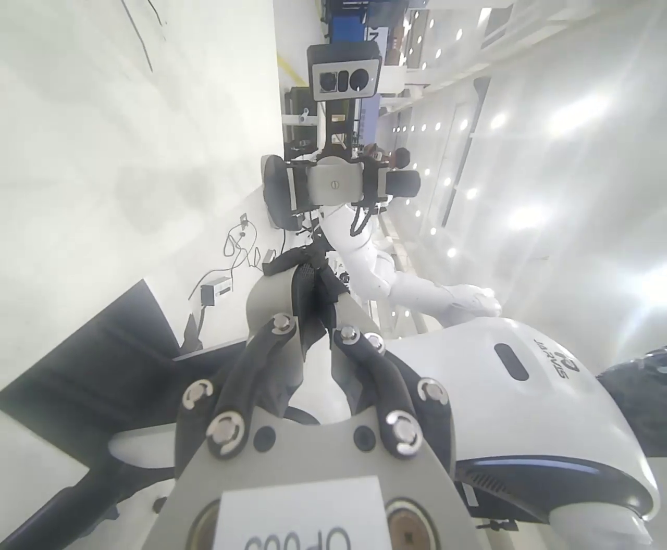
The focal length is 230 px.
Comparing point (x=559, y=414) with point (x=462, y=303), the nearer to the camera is point (x=559, y=414).
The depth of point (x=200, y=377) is 62.7 cm.
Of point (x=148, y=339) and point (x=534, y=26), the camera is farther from point (x=534, y=26).
